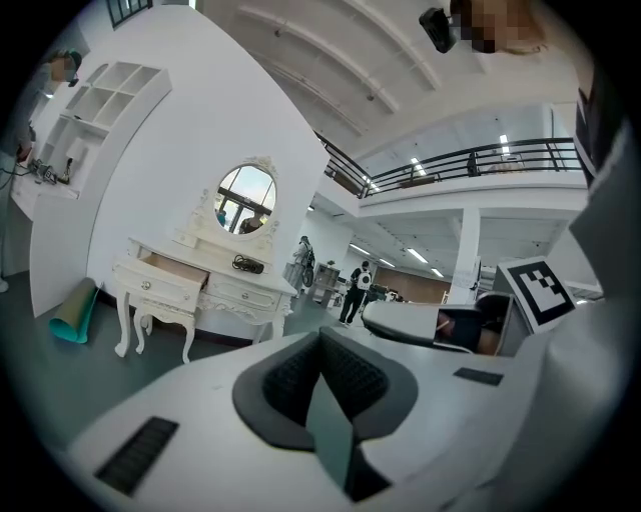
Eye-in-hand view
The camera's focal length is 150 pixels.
Out of the spot at (x=311, y=297) and the spot at (x=297, y=276), which is closer in?
=> the spot at (x=297, y=276)
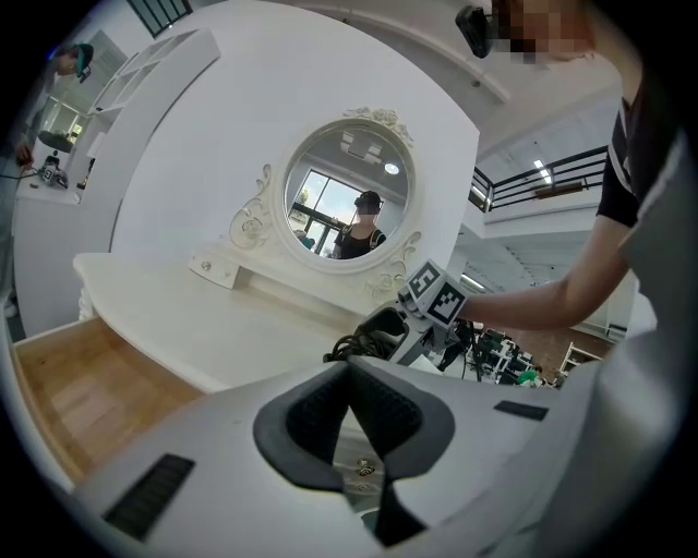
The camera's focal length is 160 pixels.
Out of the spot at (x=248, y=360) and the spot at (x=302, y=238), which is closer in?
=> the spot at (x=248, y=360)
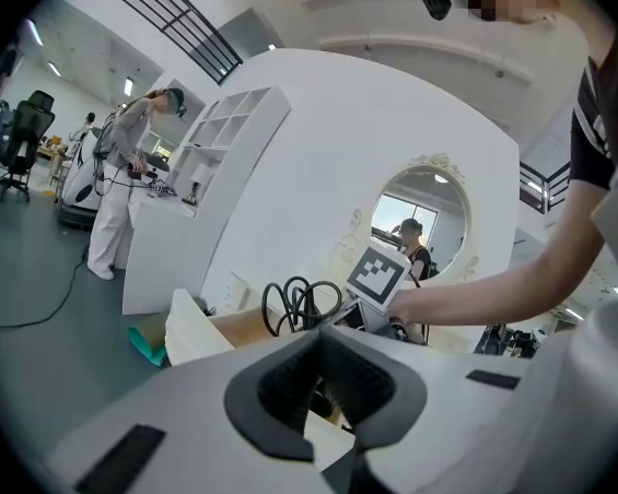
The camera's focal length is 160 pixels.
Out of the spot at (x=322, y=165) and the spot at (x=195, y=293), which is closer in?
=> the spot at (x=322, y=165)
